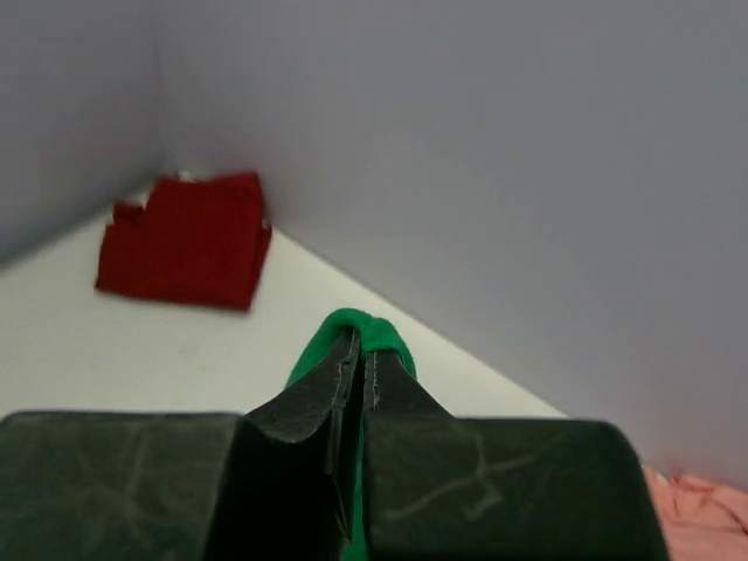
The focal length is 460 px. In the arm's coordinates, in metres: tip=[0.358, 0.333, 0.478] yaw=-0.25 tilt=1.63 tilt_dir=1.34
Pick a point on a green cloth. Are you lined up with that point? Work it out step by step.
Green cloth: pixel (380, 336)
Where the gripper would land, going straight down: below the picture
Error right in the picture ≈ 0.001 m
Error up in the picture ≈ -0.011 m (measured in the arm's xy plane; from this camera angle, the point appears above the landing spot)
Picture right, in the arm's axes = (cos(yaw), sin(yaw)) = (cos(-0.25), sin(-0.25)) = (0.969, -0.247)
Picture up, in the arm's axes = (-sin(yaw), cos(yaw)) = (0.247, 0.969)
Move = error right · picture right + error up · picture up = 0.001 · (0.969, -0.247) + (-0.011) · (0.247, 0.969) = (-0.002, -0.011) m
Target = tip + move = (0.358, 0.333) + (-0.002, -0.011) = (0.356, 0.322) m
Distance to move = √((-0.002)² + (-0.011)²) = 0.011 m
Lined up (within 0.02 m)? 0.011 < 0.02, so yes
